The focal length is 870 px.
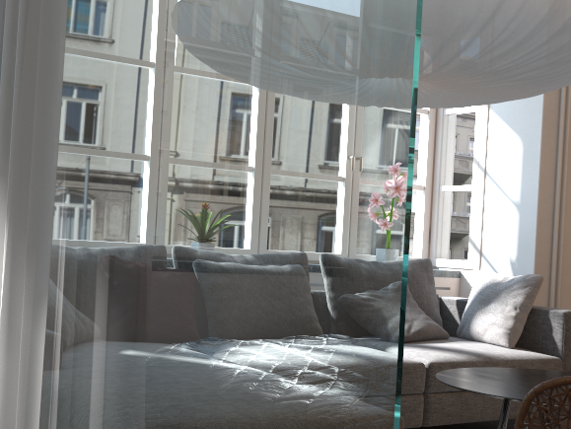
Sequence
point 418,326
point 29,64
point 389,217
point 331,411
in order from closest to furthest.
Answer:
point 389,217 < point 331,411 < point 29,64 < point 418,326

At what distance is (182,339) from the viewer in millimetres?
1500

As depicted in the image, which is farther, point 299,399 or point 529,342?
point 529,342

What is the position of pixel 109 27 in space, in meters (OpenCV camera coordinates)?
(-0.38, -0.40, 1.89)

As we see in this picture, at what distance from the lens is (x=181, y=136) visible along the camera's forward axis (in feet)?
5.10

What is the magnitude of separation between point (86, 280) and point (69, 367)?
0.22m

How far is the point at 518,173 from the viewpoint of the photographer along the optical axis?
5.47 meters

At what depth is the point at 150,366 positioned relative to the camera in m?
1.61

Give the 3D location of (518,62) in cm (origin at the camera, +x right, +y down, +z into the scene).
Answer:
(67, -44, 252)

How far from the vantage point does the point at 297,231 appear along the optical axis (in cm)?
122

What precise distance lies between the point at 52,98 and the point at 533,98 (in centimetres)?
408

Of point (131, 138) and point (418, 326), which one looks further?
point (418, 326)

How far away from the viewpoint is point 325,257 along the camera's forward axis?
1157 mm

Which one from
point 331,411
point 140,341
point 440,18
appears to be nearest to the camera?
point 331,411

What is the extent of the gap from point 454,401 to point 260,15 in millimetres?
3175

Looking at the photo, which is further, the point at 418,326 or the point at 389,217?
the point at 418,326

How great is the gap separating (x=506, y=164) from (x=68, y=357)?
410 centimetres

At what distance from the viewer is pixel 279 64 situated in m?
1.29

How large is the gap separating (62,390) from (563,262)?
411cm

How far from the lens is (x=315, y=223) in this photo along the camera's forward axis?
3.89ft

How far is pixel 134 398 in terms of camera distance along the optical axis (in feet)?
5.44

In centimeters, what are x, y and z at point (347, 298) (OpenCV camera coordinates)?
(8, 11, 111)

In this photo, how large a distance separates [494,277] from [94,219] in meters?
3.49
